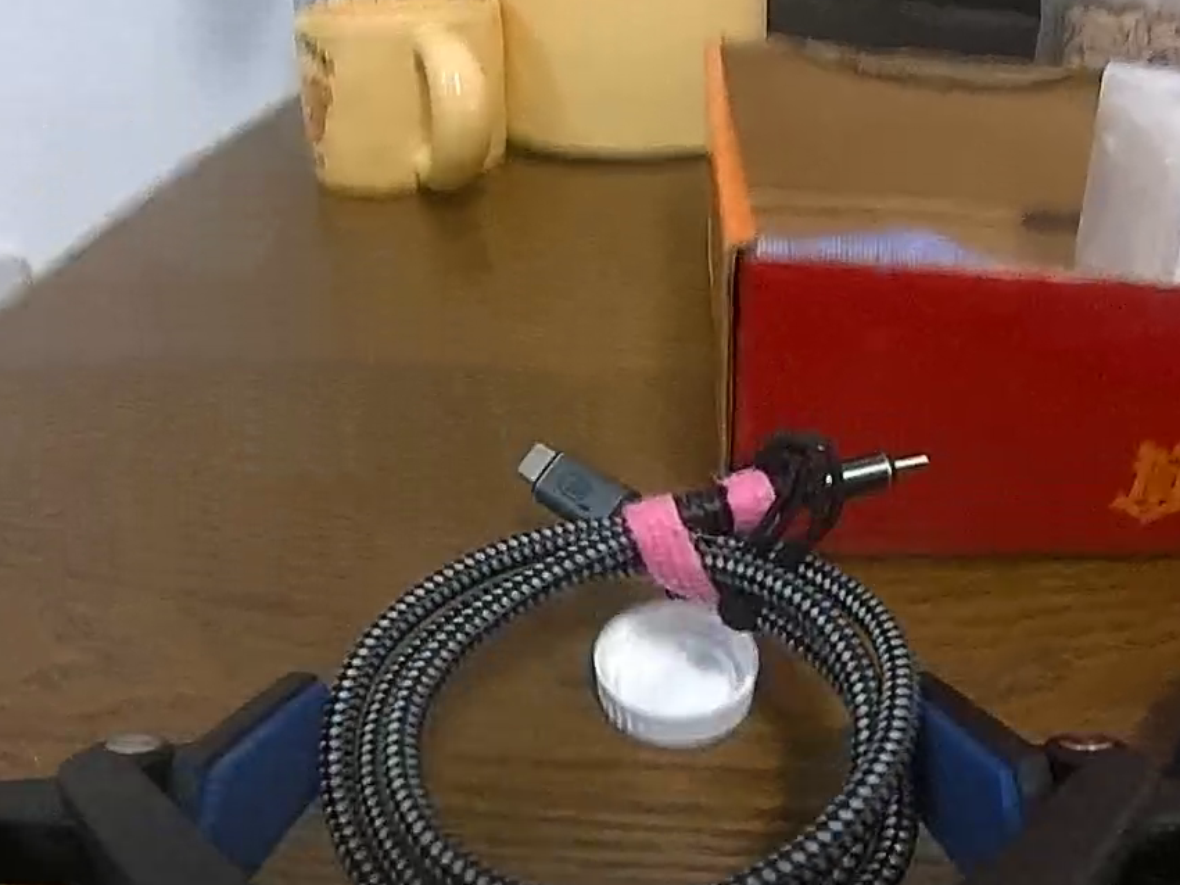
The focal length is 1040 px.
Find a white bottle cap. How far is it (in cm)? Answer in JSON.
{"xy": [677, 674], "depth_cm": 18.8}
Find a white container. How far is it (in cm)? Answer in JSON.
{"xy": [1177, 156], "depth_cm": 28.1}
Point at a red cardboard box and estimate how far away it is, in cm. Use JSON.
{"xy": [900, 300], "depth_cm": 18.8}
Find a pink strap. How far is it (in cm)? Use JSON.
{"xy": [655, 518], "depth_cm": 16.9}
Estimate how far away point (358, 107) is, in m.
0.430
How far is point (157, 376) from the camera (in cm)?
31.0
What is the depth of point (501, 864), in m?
0.163
